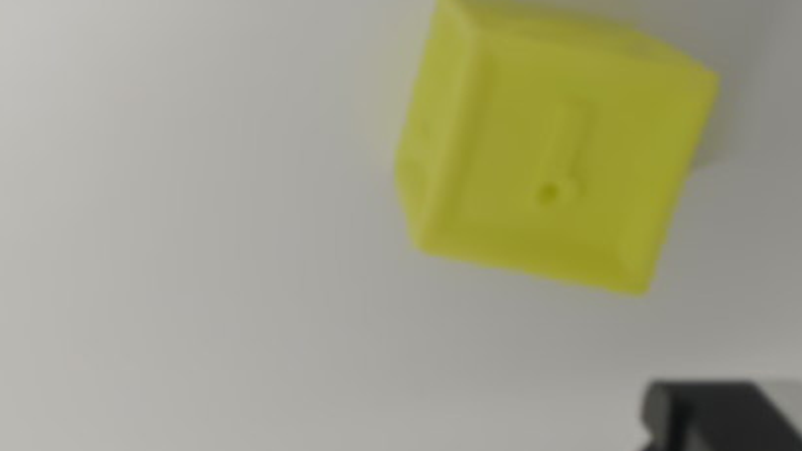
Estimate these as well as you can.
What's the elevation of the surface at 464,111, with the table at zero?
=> 2.1 in
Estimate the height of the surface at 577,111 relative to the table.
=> 2.0 in
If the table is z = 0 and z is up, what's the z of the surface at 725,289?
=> 0.0 in
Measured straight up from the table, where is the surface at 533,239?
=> 2.0 in
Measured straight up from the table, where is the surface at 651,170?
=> 2.1 in
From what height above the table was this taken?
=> 10.2 in
